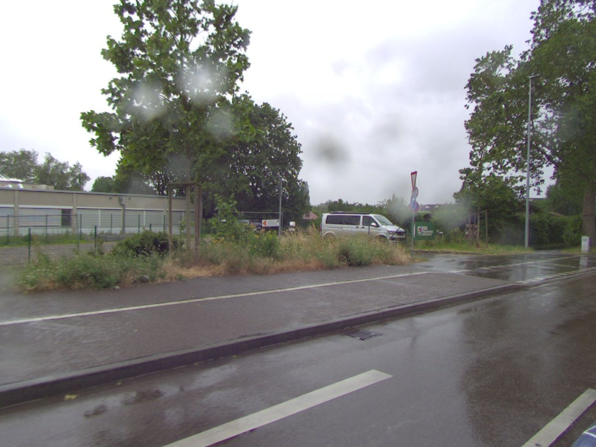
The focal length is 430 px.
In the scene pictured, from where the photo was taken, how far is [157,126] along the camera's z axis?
9.20 m

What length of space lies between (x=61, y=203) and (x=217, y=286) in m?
34.2

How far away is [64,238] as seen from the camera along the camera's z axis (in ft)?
98.9

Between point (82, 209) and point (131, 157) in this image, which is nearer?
point (131, 157)

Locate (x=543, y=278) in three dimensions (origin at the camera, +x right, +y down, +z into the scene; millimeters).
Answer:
(6940, 1515, 12878)

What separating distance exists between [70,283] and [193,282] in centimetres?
223

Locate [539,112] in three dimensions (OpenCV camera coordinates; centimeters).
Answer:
(1904, -852, 3586)

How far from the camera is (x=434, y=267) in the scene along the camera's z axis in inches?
545

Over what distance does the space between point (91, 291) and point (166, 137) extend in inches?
140

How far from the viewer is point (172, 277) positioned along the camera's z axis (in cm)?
862

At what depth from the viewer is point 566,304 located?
885 cm

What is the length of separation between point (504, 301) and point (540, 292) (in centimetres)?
213

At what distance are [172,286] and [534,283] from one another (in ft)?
31.1

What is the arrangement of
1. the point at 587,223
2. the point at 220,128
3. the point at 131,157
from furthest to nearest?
the point at 587,223 > the point at 131,157 > the point at 220,128

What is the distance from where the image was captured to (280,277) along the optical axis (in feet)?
31.8

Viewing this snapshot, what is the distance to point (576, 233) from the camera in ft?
107

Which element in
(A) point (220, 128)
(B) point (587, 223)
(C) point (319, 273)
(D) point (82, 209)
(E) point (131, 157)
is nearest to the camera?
(A) point (220, 128)

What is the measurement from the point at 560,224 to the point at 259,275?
4333 cm

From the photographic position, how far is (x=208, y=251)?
10628mm

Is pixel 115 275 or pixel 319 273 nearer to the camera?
pixel 115 275

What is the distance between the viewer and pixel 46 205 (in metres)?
34.9

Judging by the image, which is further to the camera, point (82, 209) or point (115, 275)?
point (82, 209)

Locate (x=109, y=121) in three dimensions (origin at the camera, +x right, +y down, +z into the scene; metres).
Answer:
(-4.41, -2.29, 9.54)
